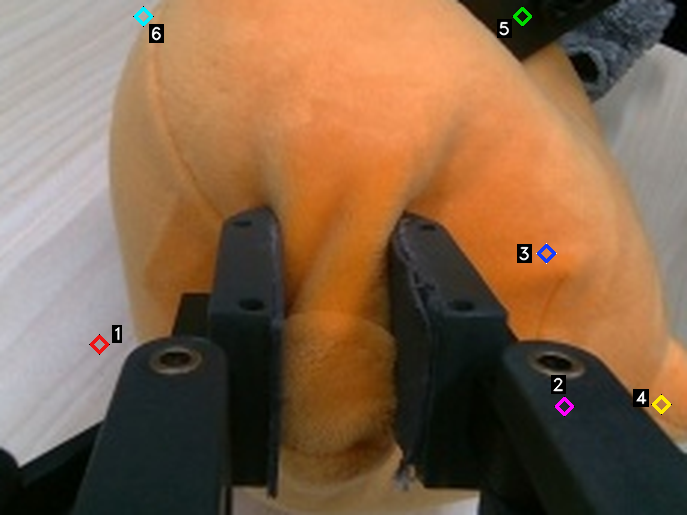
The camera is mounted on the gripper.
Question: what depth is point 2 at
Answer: 6.7 centimeters

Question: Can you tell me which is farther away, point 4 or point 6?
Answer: point 6

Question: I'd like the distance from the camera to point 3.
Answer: 10.8 centimeters

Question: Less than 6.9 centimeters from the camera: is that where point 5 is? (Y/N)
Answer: N

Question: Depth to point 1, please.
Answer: 19.5 centimeters

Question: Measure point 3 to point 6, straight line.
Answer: 26.1 centimeters

